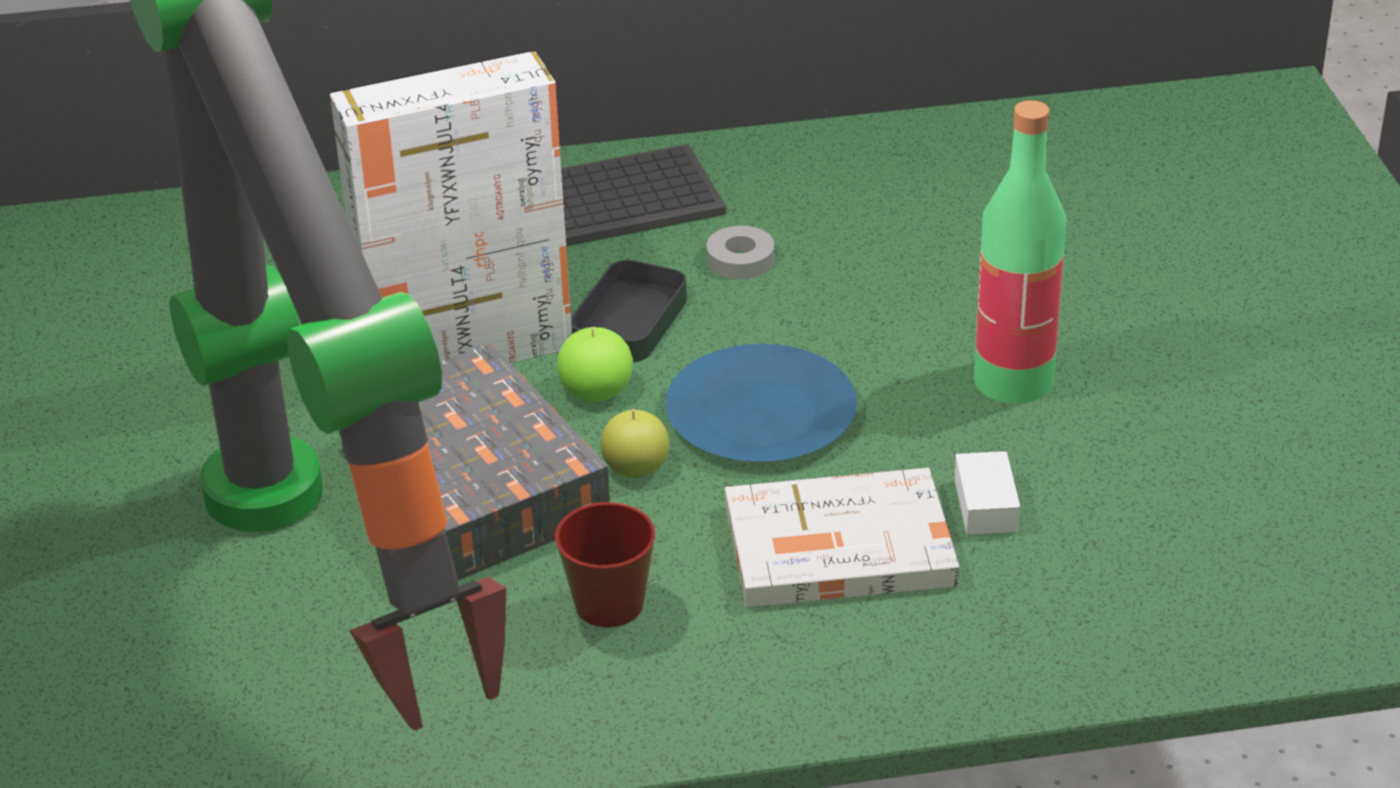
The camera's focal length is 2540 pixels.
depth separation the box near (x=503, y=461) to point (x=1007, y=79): 57cm
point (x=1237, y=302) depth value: 253cm
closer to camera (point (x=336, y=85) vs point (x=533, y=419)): Point (x=533, y=419)
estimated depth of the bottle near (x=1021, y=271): 231cm
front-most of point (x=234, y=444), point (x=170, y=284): Point (x=234, y=444)
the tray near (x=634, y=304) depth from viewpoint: 254cm
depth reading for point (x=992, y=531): 226cm
